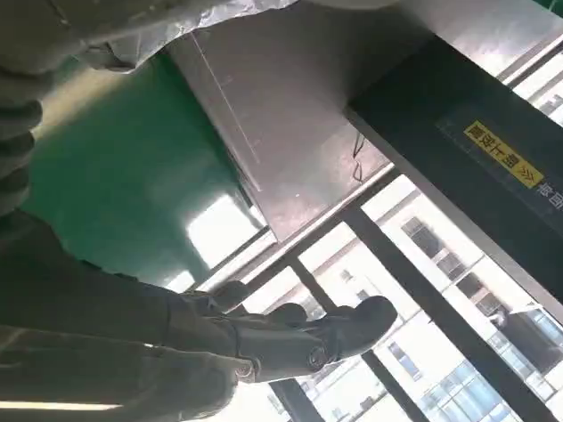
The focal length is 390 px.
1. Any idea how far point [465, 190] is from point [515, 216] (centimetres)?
Straight line: 5.9 cm.
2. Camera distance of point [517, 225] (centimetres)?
Looks like 40.8 cm.
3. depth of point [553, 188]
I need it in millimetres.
407 mm.
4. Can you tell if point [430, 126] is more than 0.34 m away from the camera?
Yes
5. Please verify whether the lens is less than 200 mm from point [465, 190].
No
